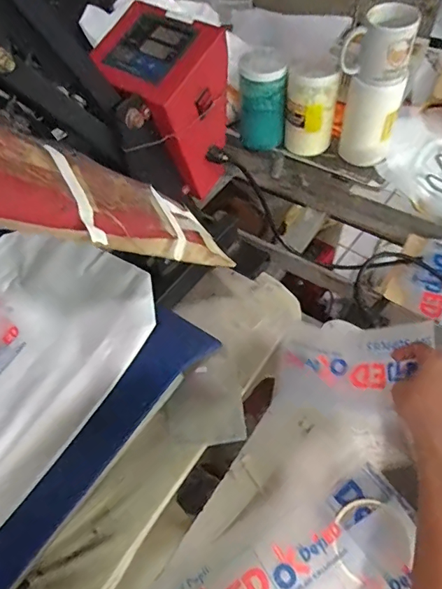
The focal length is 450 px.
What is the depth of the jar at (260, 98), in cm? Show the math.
Opposite edges: (262, 46), (262, 151)
Real span ≈ 20.9 cm
Apparent span = 151 − 46 = 105 px
Depth = focal length × real span ÷ apparent span = 450 × 20.9 ÷ 105 = 89.6 cm
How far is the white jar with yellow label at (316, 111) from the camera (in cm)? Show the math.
Opposite edges: (315, 55), (309, 157)
Real span ≈ 19.4 cm
Apparent span = √((315 − 309)² + (157 − 55)²) = 102 px
Depth = focal length × real span ÷ apparent span = 450 × 19.4 ÷ 102 = 85.6 cm
